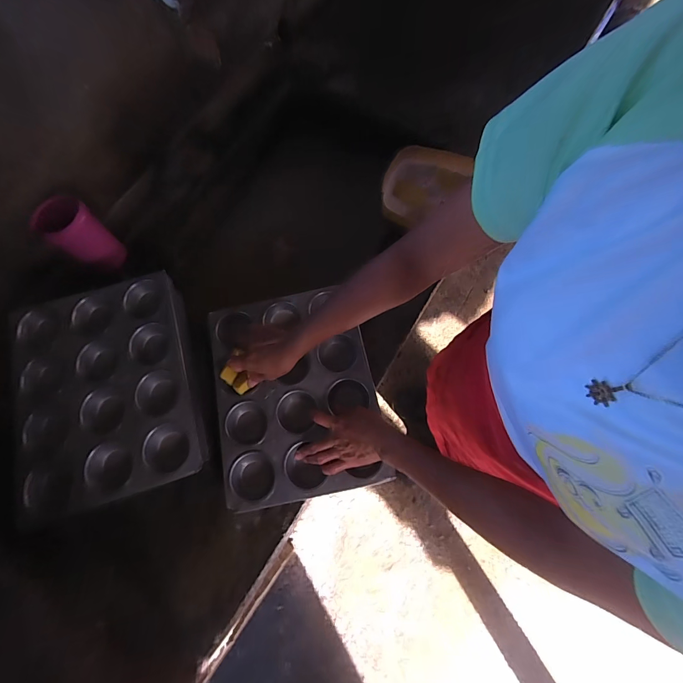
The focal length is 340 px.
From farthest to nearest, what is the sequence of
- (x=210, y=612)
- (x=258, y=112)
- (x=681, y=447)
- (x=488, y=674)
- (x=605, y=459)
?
(x=488, y=674)
(x=258, y=112)
(x=210, y=612)
(x=605, y=459)
(x=681, y=447)

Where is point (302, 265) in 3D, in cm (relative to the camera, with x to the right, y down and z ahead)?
(-9.4, -18.1, 78.6)

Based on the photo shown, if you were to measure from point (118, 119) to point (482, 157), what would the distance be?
736 millimetres

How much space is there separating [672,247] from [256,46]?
1063 millimetres

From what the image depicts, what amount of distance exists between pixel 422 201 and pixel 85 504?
0.743 metres

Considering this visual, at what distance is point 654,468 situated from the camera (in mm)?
203

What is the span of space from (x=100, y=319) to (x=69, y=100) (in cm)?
41.2

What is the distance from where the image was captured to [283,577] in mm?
1168

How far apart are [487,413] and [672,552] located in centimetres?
25.4

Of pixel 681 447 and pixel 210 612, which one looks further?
pixel 210 612

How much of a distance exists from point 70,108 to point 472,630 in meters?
1.717

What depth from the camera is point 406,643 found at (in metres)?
1.151

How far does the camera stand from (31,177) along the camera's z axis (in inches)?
22.05

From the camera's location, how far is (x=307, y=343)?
1.606 ft

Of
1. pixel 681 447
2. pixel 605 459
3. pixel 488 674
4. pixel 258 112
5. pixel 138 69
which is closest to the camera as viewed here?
pixel 681 447

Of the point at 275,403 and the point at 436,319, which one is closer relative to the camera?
the point at 275,403

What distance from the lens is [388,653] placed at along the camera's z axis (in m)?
1.136

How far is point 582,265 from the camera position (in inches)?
8.57

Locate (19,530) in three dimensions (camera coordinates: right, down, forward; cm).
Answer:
(-46.3, 26.9, 47.3)

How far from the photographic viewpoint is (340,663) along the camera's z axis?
1140mm

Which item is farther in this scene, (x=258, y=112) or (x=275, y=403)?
(x=258, y=112)

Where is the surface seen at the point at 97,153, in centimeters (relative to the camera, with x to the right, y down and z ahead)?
(-49.9, -38.5, 64.7)

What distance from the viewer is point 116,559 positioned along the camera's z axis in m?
0.493
